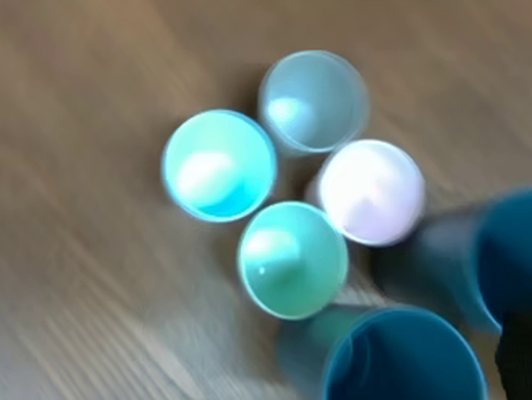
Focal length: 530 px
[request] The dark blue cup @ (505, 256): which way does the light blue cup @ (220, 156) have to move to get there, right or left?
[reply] Right.
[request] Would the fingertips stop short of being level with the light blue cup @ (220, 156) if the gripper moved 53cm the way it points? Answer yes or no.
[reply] No.
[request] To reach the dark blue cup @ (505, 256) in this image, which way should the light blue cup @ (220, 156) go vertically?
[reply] Down.
